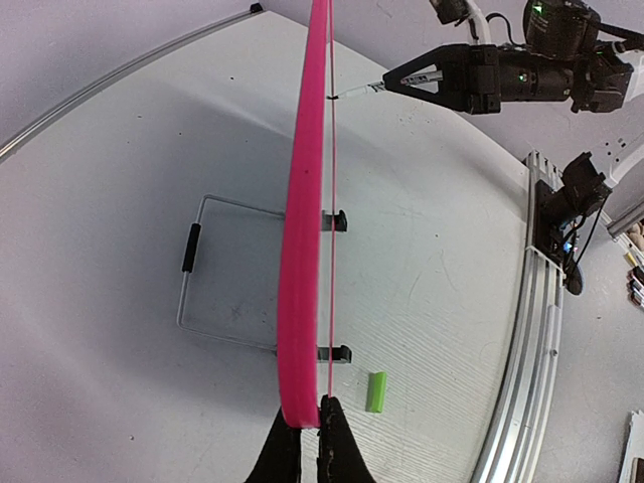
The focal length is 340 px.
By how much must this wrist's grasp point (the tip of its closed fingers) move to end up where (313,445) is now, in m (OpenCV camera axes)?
(0.000, 0.145, 0.187)

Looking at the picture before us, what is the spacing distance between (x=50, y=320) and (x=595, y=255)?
906 mm

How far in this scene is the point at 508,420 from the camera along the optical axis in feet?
1.084

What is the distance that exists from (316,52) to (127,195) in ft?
1.129

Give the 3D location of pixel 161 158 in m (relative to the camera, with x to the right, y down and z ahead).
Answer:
(-0.191, -0.097, 0.395)

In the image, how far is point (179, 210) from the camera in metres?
0.366

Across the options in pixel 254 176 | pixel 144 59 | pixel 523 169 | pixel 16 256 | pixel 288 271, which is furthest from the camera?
pixel 523 169

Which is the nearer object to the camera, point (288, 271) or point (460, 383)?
point (288, 271)

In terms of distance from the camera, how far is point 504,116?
633 millimetres

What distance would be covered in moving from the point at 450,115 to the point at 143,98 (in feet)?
1.890

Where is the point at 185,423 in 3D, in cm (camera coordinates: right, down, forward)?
(-11.4, 16.7, 25.9)

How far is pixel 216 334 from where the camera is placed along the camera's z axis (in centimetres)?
31.0

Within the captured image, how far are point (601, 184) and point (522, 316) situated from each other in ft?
0.835

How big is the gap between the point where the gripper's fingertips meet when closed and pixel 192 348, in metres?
0.239

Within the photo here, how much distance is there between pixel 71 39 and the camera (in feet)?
1.192

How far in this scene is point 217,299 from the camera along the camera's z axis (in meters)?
0.328

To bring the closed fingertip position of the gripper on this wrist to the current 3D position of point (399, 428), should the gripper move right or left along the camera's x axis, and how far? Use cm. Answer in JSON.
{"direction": "right", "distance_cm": 8.9}

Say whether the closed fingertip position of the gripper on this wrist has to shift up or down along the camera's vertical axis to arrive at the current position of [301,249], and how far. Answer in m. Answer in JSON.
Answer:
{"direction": "up", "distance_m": 0.050}

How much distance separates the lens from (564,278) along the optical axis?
0.486 m

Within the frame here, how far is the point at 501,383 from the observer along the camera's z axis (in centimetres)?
36.2

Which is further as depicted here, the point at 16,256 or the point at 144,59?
the point at 144,59

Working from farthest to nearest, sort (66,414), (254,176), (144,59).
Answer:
1. (144,59)
2. (254,176)
3. (66,414)

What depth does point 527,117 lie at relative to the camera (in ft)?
1.982

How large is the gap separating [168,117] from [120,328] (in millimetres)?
297

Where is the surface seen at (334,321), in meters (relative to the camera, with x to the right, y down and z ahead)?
(0.022, 0.089, 0.349)

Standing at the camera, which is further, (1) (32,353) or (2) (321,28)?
(1) (32,353)

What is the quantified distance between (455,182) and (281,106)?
0.305 metres
